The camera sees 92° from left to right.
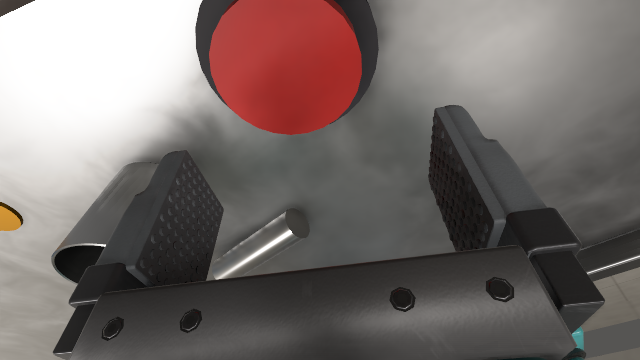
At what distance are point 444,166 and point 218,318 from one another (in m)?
0.09

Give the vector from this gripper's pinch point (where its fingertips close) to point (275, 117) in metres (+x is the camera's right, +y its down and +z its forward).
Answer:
(-0.021, -0.026, 0.031)

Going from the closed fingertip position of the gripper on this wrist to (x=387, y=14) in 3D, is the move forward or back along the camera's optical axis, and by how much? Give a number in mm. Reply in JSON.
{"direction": "forward", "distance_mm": 20}

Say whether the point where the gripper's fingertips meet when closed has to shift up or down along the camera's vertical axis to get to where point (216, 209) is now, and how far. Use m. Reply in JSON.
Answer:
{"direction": "down", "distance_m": 0.019}

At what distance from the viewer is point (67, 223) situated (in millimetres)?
258

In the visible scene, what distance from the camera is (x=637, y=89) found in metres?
0.18

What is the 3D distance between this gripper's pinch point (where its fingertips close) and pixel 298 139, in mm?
75

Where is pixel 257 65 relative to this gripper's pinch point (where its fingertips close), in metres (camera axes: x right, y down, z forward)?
(-0.026, -0.046, 0.011)

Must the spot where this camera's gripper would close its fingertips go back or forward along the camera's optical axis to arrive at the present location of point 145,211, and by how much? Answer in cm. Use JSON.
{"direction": "back", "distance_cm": 3.1}

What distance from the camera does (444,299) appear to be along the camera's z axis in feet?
0.19

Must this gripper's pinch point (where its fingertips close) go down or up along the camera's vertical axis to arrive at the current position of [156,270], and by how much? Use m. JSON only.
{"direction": "down", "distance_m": 0.033}

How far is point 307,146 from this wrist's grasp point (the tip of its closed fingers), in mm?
77

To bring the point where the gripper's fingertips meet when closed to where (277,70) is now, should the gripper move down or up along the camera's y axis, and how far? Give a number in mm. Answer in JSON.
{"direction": "up", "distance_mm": 44}

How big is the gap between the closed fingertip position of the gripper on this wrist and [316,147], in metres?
0.08

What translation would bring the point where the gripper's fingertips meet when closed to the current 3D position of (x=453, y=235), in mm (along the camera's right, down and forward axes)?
(50, 26, -19)

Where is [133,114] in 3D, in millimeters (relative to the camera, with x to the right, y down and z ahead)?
(-111, -39, 187)

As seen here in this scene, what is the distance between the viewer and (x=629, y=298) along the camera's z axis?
240.9 cm

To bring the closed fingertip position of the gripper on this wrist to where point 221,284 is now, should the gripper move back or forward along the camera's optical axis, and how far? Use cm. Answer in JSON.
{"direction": "back", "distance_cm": 6.2}

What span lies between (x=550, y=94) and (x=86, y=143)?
0.941ft
